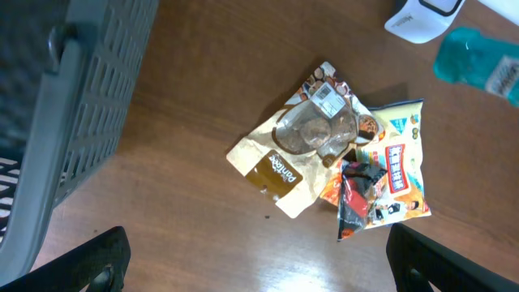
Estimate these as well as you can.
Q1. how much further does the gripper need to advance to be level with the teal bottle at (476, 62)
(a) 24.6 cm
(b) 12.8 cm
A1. a

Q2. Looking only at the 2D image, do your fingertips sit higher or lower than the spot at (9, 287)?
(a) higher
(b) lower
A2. a

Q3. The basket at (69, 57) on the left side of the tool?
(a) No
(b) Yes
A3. b

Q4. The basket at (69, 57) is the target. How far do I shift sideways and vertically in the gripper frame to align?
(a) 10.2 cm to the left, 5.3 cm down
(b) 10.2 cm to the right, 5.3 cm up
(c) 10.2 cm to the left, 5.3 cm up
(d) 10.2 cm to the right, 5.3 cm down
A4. c

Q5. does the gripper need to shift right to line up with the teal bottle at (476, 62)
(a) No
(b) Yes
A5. b

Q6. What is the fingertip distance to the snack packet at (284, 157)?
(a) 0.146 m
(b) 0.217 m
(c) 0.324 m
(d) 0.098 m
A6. c

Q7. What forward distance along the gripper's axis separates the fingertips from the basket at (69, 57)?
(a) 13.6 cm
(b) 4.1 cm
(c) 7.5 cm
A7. c

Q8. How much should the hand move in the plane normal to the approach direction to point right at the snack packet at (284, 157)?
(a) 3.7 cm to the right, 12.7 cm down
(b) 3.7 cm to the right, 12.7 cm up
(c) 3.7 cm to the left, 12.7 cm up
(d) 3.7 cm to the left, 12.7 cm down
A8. a

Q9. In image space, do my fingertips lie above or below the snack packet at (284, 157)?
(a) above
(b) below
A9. b

